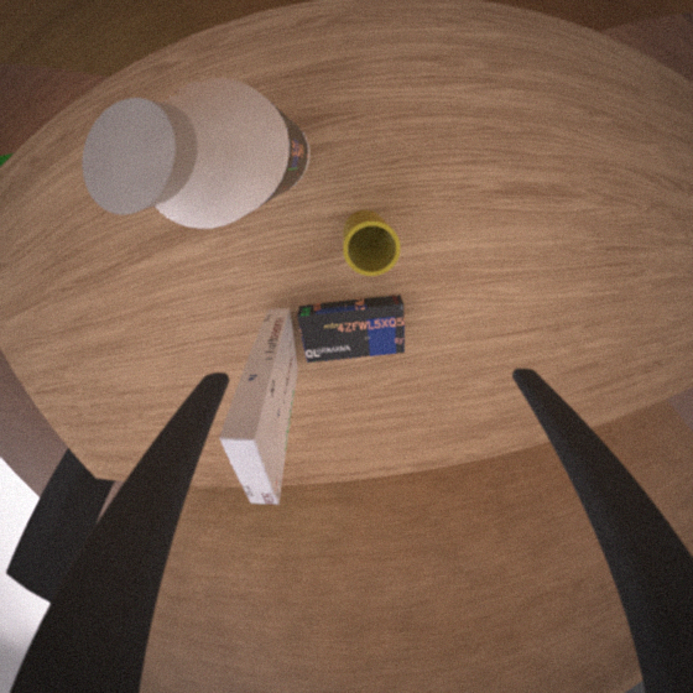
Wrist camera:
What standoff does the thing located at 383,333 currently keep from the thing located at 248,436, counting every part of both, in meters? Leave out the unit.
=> 0.009
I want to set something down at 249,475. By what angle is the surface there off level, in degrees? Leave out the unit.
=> 0
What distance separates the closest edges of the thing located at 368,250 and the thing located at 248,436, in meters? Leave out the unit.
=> 0.074
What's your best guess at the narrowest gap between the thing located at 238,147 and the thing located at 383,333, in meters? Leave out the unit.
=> 0.095
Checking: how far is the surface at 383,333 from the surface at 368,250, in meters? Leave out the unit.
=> 0.070
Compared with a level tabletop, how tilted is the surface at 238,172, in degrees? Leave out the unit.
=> 62
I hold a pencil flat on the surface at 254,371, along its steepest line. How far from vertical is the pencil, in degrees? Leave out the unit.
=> 0
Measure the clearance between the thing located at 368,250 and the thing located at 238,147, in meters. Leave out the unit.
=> 0.045
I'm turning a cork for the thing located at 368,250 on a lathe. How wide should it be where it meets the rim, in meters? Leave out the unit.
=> 0.030
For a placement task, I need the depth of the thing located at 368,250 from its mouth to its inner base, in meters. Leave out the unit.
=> 0.053
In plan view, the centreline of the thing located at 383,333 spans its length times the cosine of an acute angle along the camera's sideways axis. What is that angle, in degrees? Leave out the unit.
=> 6
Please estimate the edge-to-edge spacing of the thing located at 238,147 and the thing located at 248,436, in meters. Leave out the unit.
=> 0.096
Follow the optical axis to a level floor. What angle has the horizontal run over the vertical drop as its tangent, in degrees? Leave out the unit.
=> 33
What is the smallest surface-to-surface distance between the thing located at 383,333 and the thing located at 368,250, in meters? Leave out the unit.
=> 0.040
